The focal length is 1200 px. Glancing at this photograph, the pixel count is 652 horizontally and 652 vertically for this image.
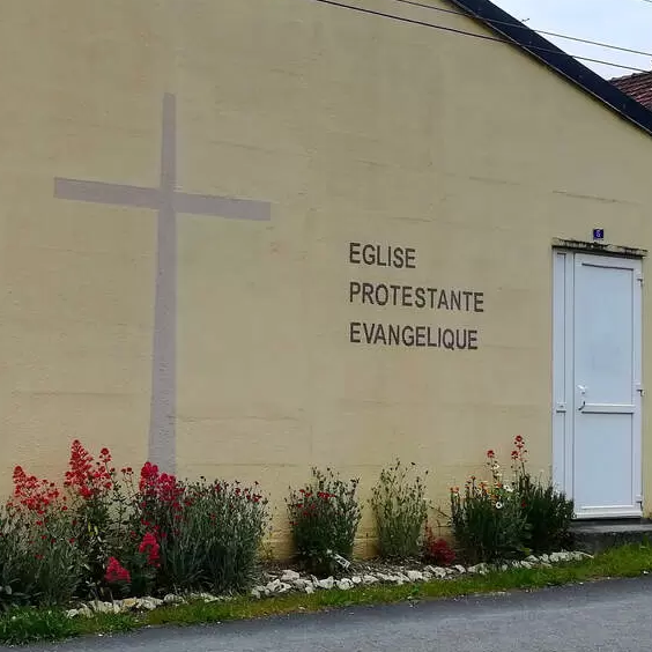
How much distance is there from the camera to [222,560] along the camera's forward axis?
9144 mm

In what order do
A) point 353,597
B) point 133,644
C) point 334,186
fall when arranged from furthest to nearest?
1. point 334,186
2. point 353,597
3. point 133,644

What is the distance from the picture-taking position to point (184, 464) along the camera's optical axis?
9900mm

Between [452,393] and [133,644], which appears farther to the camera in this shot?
[452,393]

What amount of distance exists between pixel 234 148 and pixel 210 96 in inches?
19.0

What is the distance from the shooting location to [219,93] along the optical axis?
33.9 ft

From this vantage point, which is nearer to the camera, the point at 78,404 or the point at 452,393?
the point at 78,404

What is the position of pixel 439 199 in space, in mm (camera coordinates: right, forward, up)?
(1097, 11612, 1221)

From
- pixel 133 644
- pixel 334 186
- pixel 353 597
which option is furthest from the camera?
pixel 334 186

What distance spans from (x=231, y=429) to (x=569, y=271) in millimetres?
4314

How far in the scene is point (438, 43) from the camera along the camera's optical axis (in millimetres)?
11750

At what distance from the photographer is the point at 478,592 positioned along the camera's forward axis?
31.8 ft

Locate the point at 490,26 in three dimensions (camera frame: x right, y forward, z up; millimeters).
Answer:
(1650, 12075, 3006)

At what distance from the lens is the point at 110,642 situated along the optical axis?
24.9 feet

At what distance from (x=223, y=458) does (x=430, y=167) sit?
3.56 metres

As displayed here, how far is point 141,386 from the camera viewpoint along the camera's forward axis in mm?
9727

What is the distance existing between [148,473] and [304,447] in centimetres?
171

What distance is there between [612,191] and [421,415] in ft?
11.5

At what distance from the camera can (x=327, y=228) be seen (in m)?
10.9

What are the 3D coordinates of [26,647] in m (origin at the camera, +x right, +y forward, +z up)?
(-1.85, 7.39, -1.99)

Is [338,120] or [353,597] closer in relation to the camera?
[353,597]

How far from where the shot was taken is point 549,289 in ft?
40.4

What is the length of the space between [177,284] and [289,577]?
2.56 meters
